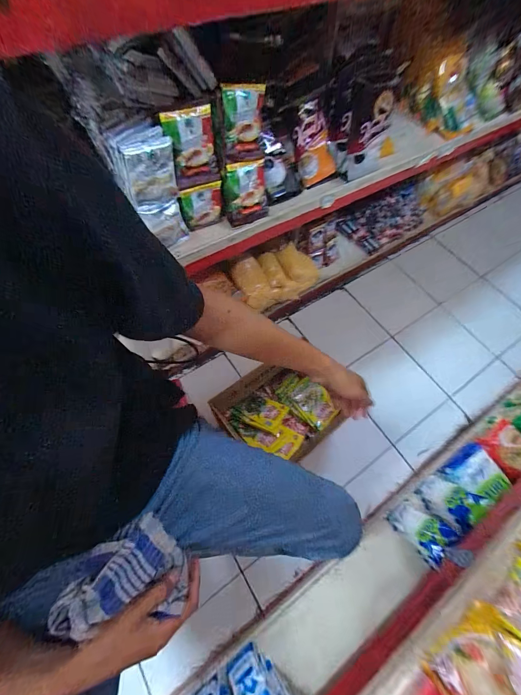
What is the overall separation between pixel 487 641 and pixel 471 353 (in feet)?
3.232

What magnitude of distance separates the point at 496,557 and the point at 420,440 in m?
0.567

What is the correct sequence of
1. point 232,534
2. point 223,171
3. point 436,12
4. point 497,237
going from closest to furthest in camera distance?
point 232,534 < point 223,171 < point 436,12 < point 497,237

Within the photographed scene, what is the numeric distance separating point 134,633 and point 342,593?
62.8 centimetres

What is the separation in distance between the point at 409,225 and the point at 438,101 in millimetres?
434

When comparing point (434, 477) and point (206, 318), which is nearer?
point (206, 318)

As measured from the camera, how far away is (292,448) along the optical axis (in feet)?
2.578

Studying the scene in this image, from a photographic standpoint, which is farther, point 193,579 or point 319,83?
point 319,83

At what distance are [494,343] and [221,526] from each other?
4.063ft

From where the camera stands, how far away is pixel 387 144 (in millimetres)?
848

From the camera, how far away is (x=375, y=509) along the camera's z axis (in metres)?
0.821

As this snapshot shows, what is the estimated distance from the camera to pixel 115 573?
30.4 centimetres

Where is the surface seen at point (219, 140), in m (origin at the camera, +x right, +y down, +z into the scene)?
(-0.076, -0.386, 0.520)

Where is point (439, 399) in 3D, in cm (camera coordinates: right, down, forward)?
(63.7, 18.7, 99.2)

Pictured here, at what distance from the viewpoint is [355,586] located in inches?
28.68

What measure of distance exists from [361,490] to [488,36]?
56.00 inches

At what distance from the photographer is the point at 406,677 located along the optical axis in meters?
0.342

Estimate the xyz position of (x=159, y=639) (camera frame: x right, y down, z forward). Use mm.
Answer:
(-118, 342, 326)

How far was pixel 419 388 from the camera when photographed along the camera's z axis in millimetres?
1009

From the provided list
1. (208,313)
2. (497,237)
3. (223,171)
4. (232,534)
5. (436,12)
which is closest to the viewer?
(208,313)

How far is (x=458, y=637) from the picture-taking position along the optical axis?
354mm

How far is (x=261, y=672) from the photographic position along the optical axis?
593mm

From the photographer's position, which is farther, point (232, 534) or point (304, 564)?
point (304, 564)
